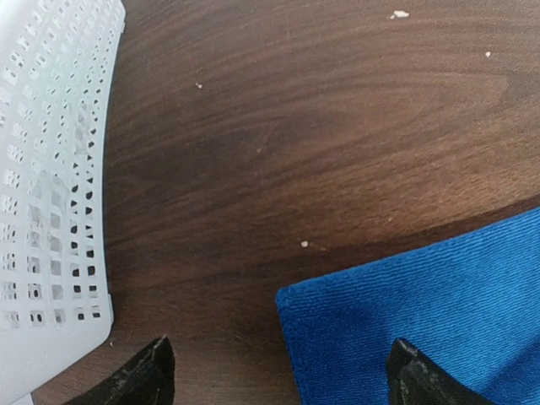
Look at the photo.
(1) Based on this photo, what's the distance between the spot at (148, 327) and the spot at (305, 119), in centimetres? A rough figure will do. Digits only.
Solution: 13
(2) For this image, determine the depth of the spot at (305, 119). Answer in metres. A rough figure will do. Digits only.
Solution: 0.13
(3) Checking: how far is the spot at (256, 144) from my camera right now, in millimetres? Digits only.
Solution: 135
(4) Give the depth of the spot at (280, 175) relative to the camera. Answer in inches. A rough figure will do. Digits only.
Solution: 5
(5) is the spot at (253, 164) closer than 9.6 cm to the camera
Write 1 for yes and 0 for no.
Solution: 0
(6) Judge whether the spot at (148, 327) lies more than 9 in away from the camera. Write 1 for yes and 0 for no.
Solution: 0
